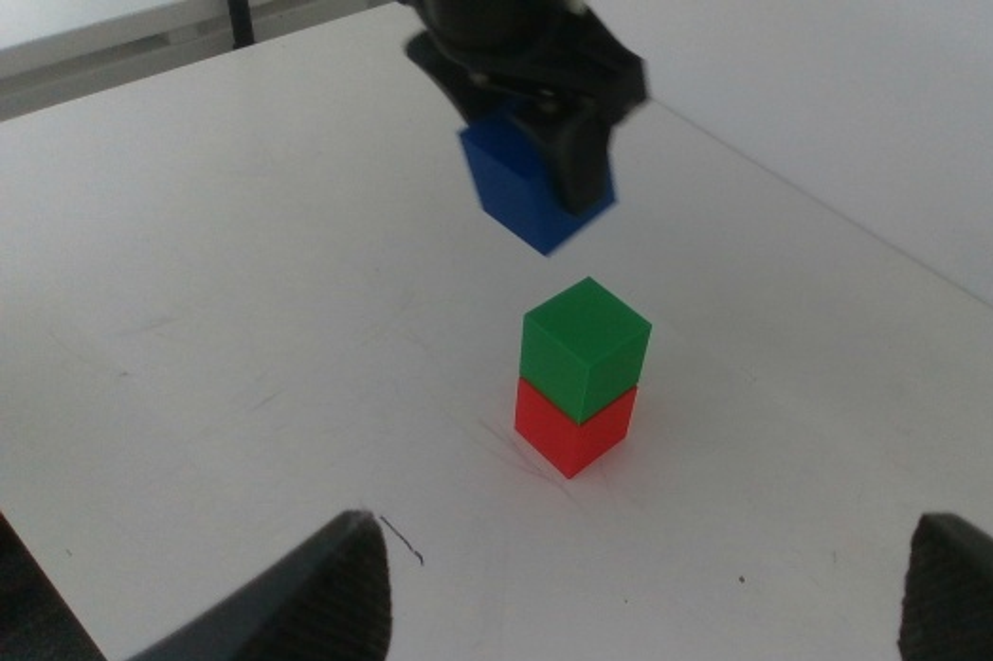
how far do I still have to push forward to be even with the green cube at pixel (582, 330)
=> Roughly 326 mm
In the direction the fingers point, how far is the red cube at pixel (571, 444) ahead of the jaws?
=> Roughly 338 mm
